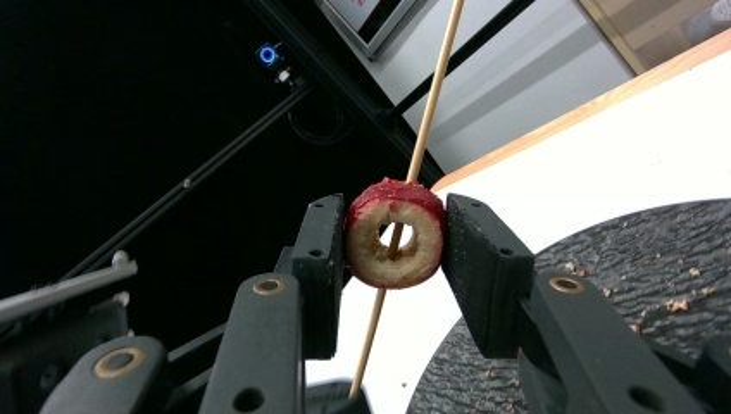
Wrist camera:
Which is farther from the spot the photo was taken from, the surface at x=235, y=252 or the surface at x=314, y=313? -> The surface at x=235, y=252 is the farther one.
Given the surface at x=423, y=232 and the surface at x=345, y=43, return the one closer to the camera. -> The surface at x=423, y=232 sits closer.
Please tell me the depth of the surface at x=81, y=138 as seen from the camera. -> Its depth is about 43.1 in.
